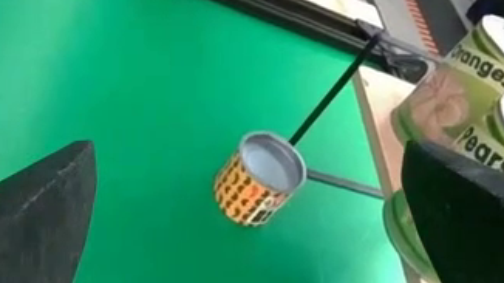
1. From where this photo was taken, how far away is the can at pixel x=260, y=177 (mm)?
422 mm.
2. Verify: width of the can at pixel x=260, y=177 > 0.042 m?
Yes.
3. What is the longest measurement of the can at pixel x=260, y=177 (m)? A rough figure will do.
0.08 m.
